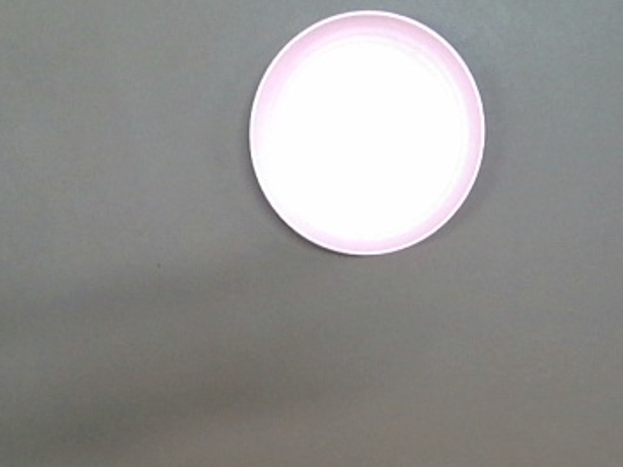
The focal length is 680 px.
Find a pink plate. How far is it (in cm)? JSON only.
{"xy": [369, 111], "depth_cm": 57.3}
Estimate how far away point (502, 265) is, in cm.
62.2
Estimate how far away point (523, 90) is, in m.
0.579
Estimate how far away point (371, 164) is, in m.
0.584
